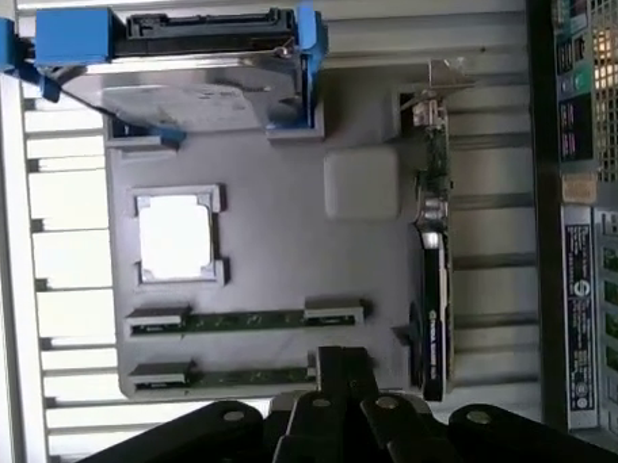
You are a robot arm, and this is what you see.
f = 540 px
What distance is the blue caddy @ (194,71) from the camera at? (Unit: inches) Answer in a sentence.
The blue caddy @ (194,71) appears at a camera distance of 7.8 inches.
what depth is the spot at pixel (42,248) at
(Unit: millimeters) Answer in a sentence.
Along the camera's viewing axis, the spot at pixel (42,248) is 350 millimeters out.
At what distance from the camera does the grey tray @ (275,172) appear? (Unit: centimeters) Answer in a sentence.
The camera is separated from the grey tray @ (275,172) by 33.9 centimeters.
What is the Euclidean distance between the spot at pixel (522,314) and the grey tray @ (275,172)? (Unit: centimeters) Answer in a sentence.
The 3D distance between the spot at pixel (522,314) and the grey tray @ (275,172) comes to 18.8 centimeters.
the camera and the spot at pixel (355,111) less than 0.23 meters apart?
nope
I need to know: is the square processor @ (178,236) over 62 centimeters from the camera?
nope
